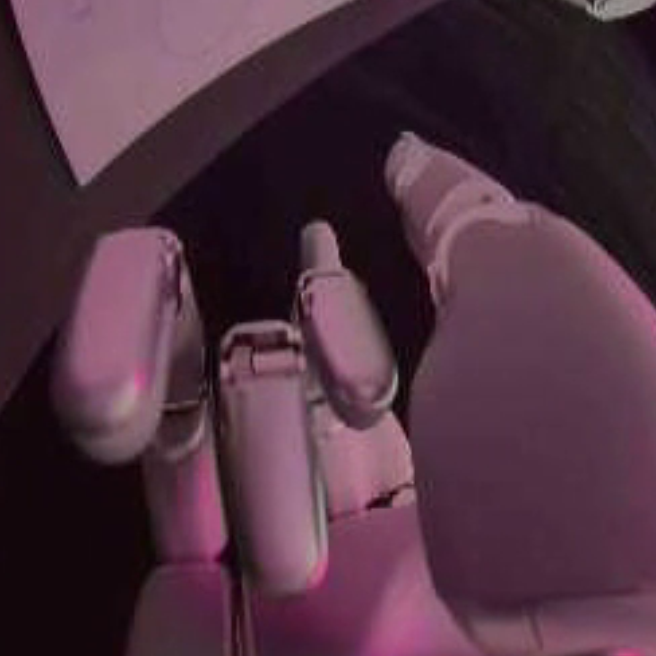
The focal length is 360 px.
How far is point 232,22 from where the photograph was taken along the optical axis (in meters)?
0.181

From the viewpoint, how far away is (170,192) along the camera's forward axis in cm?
25.6

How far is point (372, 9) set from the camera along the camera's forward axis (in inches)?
11.81

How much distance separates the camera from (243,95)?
25.0 centimetres

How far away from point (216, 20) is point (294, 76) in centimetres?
12.8

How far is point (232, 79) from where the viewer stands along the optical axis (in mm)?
231

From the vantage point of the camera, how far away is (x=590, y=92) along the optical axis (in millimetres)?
1034

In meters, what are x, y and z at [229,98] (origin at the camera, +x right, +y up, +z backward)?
(-0.076, 0.129, -0.242)

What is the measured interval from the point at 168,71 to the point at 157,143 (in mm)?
51

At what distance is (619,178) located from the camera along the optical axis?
0.954 m

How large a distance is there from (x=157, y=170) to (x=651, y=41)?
2726 mm

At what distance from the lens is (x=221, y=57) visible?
195 mm

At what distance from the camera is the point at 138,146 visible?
7.87 inches

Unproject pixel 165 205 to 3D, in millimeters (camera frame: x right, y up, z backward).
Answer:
(-124, 69, -259)

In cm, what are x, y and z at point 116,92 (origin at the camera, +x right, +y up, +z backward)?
(-10.8, 8.6, -15.1)

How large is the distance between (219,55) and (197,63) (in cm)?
1.6
